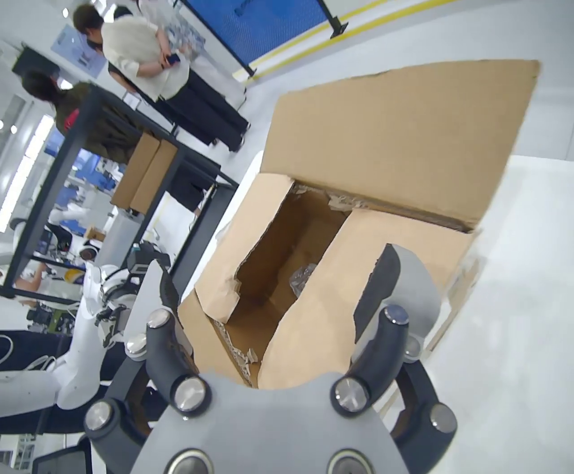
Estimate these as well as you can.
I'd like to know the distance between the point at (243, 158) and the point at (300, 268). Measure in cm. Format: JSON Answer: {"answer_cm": 187.6}
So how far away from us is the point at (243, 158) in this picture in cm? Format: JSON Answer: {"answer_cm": 206.9}
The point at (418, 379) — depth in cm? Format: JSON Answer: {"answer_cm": 7.3}
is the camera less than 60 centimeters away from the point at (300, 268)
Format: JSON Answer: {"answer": true}
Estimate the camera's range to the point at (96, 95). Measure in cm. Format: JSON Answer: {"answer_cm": 64.2}
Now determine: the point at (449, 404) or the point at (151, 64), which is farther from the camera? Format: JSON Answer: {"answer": "point at (151, 64)"}
